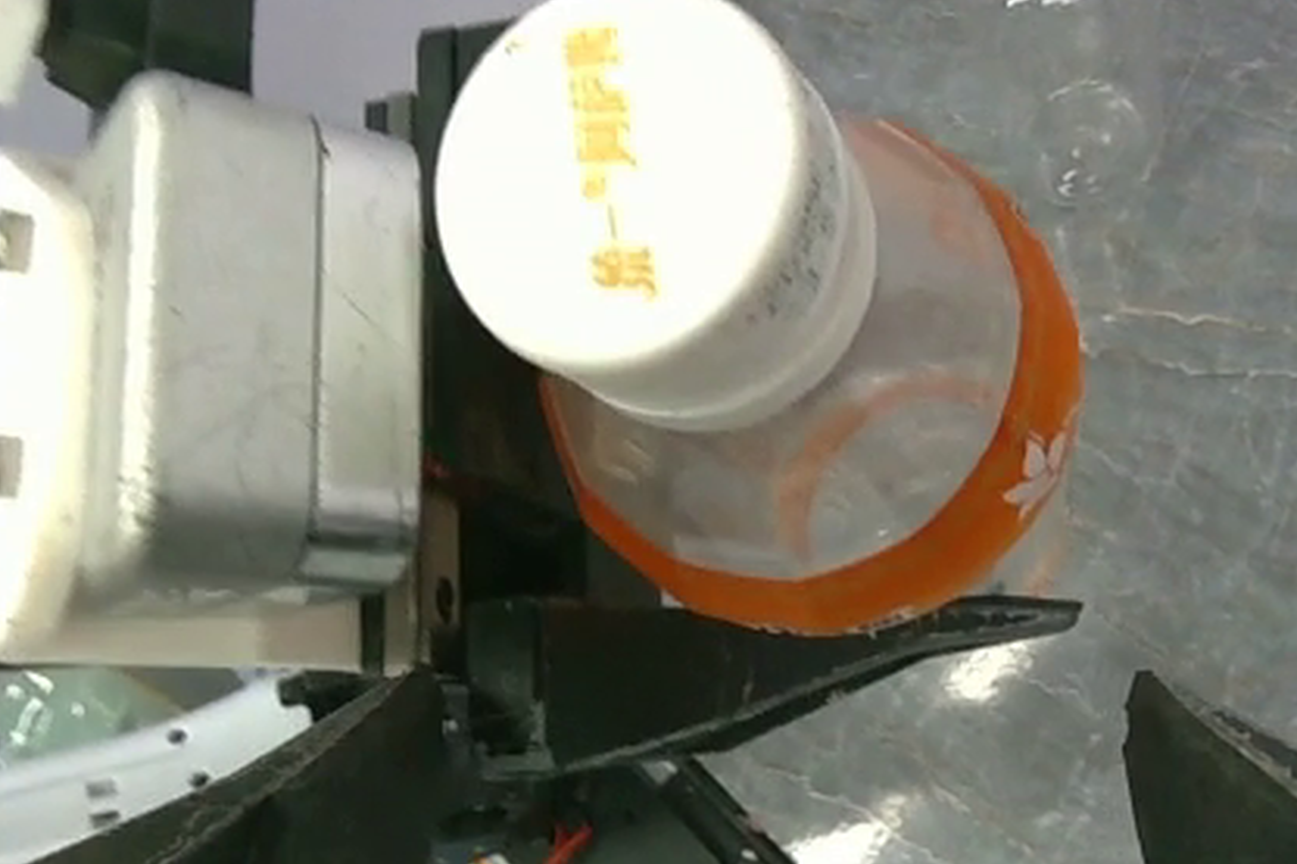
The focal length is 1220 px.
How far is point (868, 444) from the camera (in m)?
0.12
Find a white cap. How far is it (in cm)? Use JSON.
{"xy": [656, 213], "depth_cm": 8.6}
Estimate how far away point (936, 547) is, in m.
0.13
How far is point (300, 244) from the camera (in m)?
0.10
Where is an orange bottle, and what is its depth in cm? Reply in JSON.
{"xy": [799, 332], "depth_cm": 9.5}
